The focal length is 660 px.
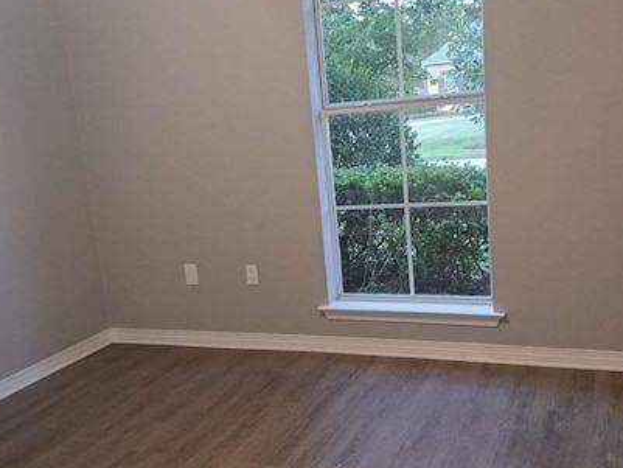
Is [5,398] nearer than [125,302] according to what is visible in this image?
Yes

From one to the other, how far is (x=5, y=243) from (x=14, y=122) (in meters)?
0.61

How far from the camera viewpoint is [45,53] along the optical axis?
3568 millimetres

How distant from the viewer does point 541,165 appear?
286 centimetres

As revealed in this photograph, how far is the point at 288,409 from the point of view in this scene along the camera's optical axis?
2.81 m

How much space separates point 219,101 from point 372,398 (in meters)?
1.66

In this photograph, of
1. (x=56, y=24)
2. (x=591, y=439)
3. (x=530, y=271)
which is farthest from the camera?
(x=56, y=24)

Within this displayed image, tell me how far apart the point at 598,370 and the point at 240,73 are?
219 centimetres

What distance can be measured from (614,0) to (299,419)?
2.09 m

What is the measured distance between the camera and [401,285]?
11.0ft

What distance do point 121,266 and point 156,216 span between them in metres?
0.40

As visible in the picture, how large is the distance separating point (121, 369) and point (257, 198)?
3.78 feet

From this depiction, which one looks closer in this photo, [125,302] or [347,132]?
[347,132]

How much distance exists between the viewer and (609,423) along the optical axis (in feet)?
7.93

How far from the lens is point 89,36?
3.62 meters

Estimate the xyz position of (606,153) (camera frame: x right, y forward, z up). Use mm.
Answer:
(1225, 2748, 334)

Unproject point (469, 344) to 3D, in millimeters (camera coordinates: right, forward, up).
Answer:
(758, 3147, -528)

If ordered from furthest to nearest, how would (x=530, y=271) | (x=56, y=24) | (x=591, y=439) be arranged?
(x=56, y=24)
(x=530, y=271)
(x=591, y=439)

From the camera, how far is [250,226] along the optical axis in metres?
3.50

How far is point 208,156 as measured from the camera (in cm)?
351

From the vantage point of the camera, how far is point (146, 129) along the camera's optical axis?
361 cm

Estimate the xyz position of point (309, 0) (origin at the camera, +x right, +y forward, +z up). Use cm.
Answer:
(-1, 320, 111)

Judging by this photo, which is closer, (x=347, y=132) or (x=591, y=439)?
(x=591, y=439)
